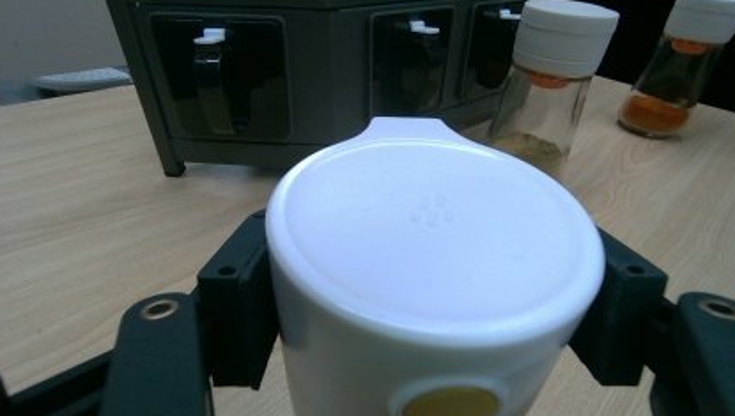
What's the camera depth reading for point x=390, y=57 in millimetres?
=> 258 millimeters or so.
Does the camera see point x=300, y=123 at a greater distance than point x=613, y=294?
=> Yep
how far apart point x=572, y=174 and point x=227, y=131
(Unit: millimetres)
=> About 283 millimeters, straight-line.
What's the range from the camera to point x=247, y=252 in millimetres?
=> 78 millimeters.
Out of point x=227, y=131 and point x=572, y=174, which one is the farther away?
=> My answer is point x=572, y=174.
What's the distance from my viewpoint to point x=69, y=119 in millimetres?
=> Approximately 369 millimeters.
